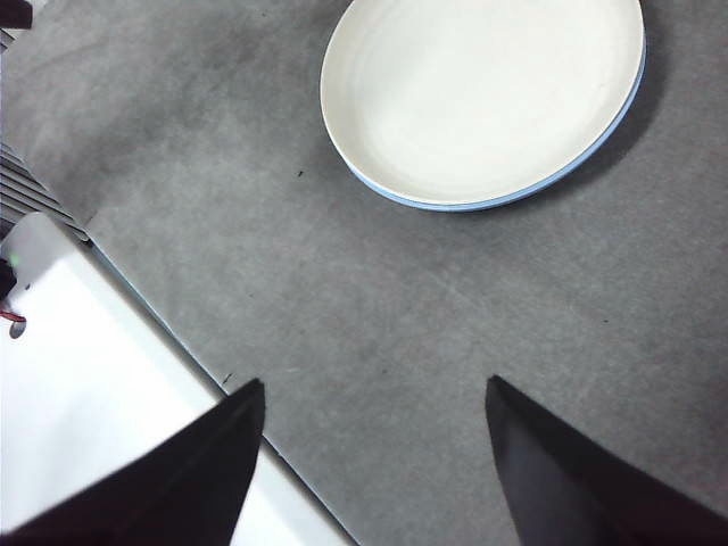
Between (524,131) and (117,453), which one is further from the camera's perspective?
(117,453)

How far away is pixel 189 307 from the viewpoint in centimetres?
38.4

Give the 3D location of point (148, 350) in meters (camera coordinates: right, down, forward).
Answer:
(-0.166, 0.059, 0.381)

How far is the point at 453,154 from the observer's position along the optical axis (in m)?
0.34

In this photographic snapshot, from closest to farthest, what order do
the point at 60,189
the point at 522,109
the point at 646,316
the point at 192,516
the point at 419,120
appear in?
the point at 192,516 < the point at 646,316 < the point at 522,109 < the point at 419,120 < the point at 60,189

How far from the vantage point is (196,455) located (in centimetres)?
8.6

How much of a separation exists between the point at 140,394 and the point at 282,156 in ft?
0.67

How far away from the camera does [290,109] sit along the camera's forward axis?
41.7 cm

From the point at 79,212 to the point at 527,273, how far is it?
39.9 centimetres

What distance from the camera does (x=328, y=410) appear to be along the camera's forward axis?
0.32m

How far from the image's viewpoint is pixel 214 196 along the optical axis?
41.4 centimetres

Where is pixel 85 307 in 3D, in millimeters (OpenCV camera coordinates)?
(-234, 30, 420)

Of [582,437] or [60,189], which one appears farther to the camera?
[60,189]

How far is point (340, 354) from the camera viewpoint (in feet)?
1.07

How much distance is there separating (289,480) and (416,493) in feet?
0.26

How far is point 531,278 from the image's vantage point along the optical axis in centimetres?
29.7

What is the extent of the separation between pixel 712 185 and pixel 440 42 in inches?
7.98

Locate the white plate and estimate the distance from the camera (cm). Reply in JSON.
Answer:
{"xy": [484, 96], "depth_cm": 34.3}
